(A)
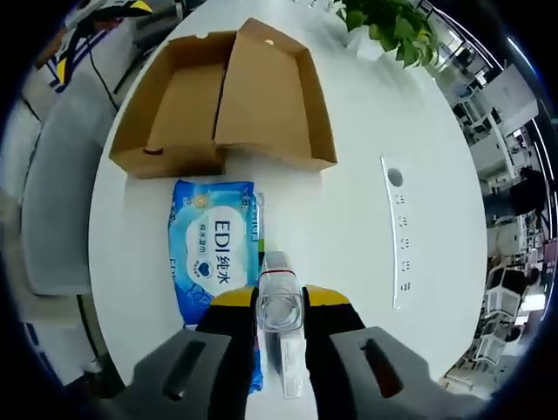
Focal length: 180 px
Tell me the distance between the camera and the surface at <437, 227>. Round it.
about 30 cm
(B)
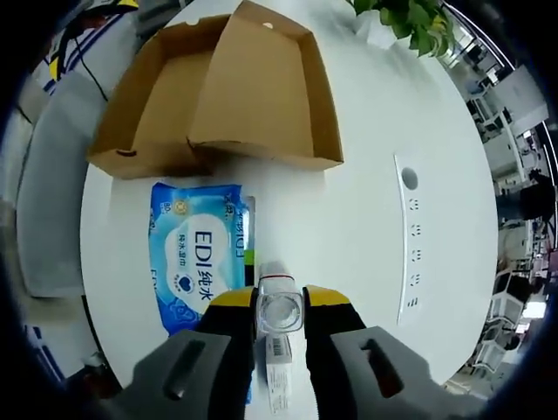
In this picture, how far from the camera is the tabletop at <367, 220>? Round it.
about 23 cm
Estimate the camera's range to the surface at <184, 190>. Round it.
about 17 cm
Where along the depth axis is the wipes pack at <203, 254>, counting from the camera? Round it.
about 17 cm
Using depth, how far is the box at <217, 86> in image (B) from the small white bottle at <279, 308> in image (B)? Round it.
about 20 cm
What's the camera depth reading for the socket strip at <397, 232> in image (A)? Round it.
about 28 cm
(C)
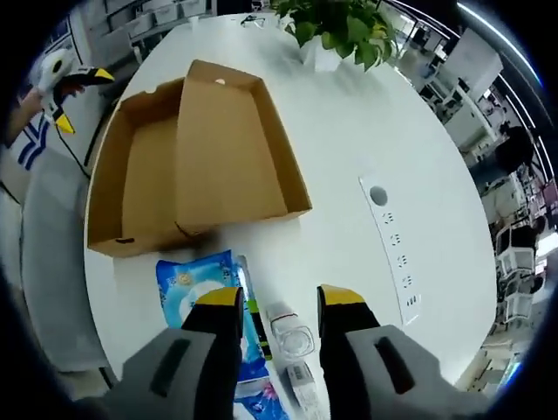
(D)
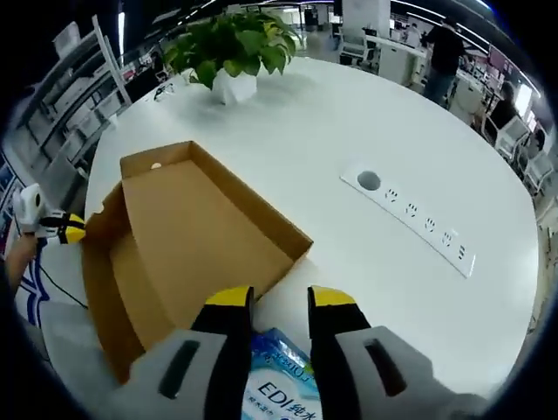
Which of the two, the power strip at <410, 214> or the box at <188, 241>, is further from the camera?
the power strip
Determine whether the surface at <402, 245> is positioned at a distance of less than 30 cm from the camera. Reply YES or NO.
YES
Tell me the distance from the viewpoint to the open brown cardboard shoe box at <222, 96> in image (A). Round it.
about 19 cm
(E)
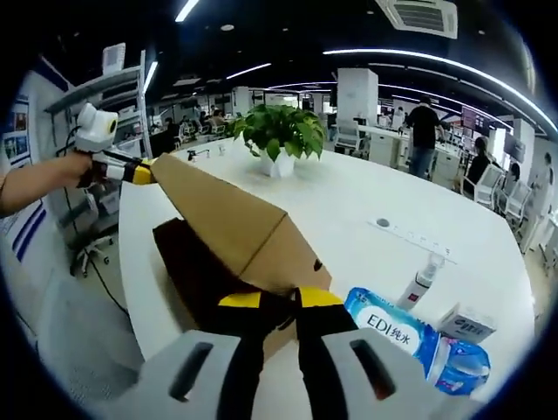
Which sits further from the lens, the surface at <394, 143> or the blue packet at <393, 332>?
the surface at <394, 143>
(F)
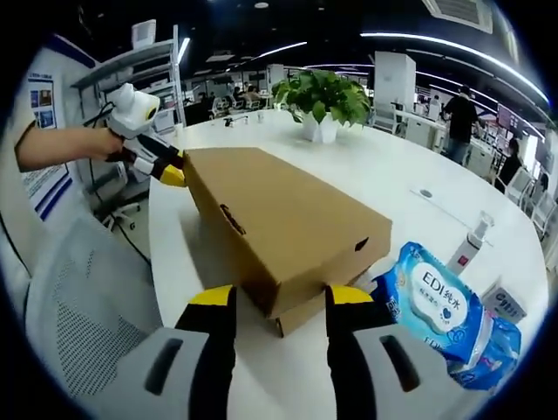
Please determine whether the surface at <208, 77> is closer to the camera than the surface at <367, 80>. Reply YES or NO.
NO
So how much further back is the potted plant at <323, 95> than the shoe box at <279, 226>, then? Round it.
about 41 cm
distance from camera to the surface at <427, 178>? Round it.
about 44 cm
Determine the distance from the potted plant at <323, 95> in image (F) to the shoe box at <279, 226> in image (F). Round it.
about 58 cm
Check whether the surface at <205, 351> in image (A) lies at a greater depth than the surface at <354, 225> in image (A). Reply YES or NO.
NO
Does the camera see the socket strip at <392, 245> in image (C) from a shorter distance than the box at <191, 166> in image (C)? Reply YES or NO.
NO
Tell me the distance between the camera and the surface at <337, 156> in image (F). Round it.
about 56 cm
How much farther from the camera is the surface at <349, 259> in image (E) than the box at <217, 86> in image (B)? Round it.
19 cm
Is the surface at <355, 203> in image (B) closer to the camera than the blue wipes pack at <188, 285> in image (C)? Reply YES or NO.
NO
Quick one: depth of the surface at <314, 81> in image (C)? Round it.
about 42 cm
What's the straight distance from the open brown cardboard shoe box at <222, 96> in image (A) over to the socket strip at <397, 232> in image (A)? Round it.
about 35 cm
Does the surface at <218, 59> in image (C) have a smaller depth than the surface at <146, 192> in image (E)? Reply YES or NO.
YES
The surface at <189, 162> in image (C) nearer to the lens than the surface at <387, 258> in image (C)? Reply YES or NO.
YES
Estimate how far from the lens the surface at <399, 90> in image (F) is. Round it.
about 348 cm
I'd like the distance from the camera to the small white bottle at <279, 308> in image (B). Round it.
about 10 cm
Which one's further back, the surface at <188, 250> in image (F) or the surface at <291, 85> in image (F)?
the surface at <291, 85> in image (F)
